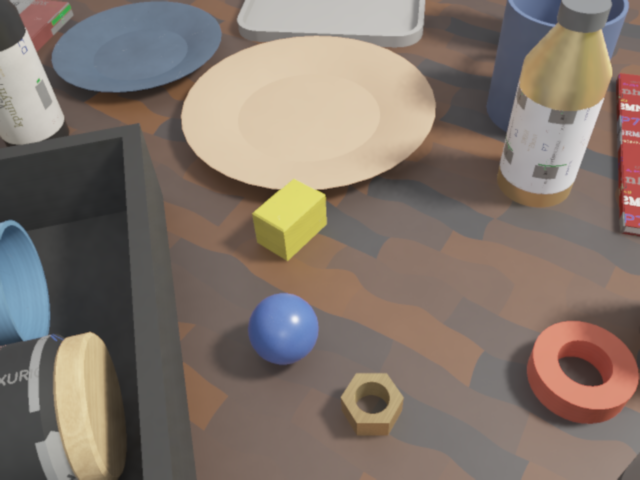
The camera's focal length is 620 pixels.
Q1. Quick check: how far is the nut at [378, 389] from the bottle at [556, 106]?
A1. ~22.3 centimeters.

Q2. Quick check: how far is the plate at [136, 46] from the point at [142, 381]?
A2. ~46.2 centimeters.

Q3. Quick check: how far is the point at [109, 51] from the point at [55, 340]?
A3. ~42.7 centimeters.

Q4. Quick check: how far is the point at [155, 122] from the point at [602, 25]?
A4. ~38.5 centimeters.

Q5. Quick check: how far is the point at [437, 69] from the point at [555, 257]?
A5. ~25.4 centimeters.

Q6. Checking: how far is the nut at [378, 389] from my camera right now?
A6. ~37.7 centimeters.

